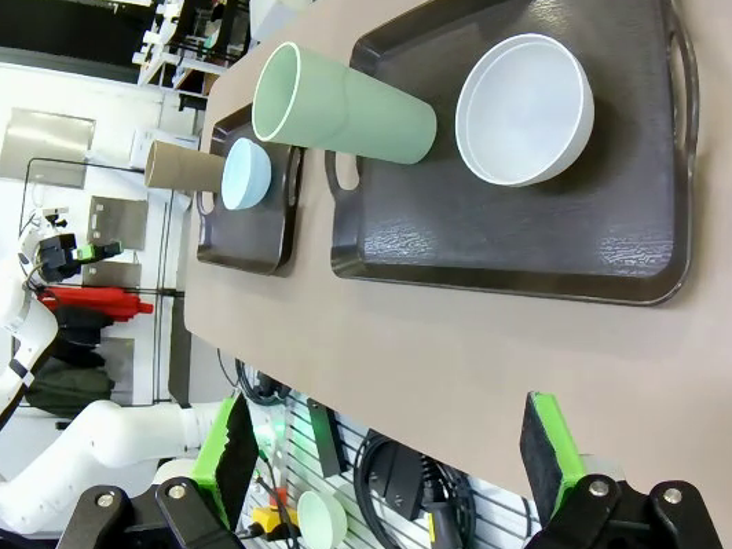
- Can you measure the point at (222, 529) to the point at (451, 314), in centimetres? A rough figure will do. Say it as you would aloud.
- Thirty-seven centimetres.
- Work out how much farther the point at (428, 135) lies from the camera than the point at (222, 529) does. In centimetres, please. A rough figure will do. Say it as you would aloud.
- Thirty-seven centimetres.
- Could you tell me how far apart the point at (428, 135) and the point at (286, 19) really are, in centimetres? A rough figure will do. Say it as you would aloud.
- Two hundred forty-nine centimetres.
